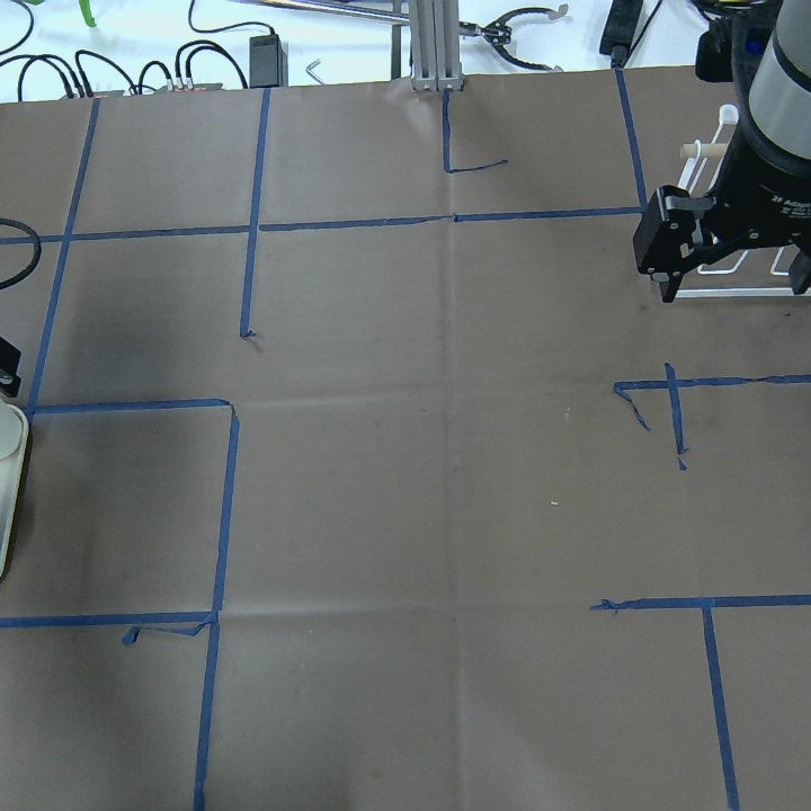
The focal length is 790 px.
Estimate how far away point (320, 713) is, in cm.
75.3
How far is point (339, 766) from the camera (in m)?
0.73
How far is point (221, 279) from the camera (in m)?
0.96
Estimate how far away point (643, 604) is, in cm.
77.5
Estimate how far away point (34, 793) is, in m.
0.74
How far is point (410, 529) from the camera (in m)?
0.82
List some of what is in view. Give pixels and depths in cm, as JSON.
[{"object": "black power adapter", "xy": [267, 54], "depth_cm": 121.7}, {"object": "aluminium frame post", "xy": [436, 65], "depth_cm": 103.2}, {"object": "metal grabber tool", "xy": [498, 32], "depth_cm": 120.6}]
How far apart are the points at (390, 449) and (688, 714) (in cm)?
39.4
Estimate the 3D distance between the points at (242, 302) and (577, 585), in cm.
50.7
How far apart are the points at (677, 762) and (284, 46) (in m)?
1.12
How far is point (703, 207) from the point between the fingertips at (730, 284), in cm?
10.8
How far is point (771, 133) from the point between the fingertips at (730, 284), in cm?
18.2
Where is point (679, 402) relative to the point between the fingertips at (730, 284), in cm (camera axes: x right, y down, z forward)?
5.7, 8.4, 29.8
